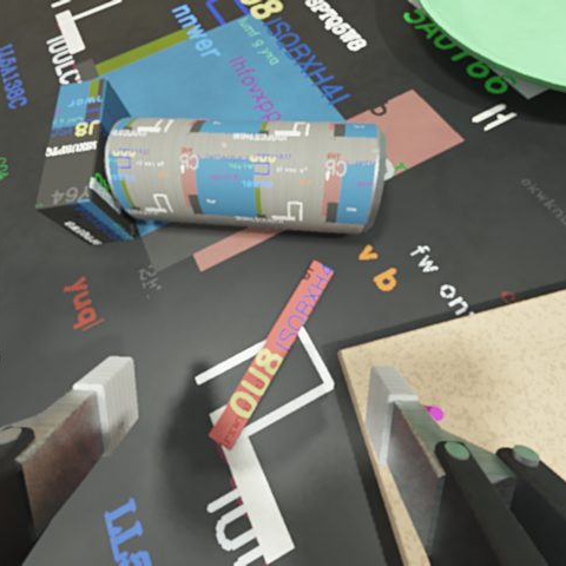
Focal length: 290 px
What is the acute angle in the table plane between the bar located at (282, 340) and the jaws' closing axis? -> 61 degrees
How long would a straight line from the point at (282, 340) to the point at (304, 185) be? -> 7.6 cm
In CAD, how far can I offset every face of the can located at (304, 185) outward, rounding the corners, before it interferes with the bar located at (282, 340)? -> 1.6 cm
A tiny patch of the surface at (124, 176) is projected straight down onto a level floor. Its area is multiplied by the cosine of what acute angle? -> 45 degrees
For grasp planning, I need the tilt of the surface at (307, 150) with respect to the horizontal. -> 12 degrees
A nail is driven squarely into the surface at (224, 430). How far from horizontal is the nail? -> 90 degrees
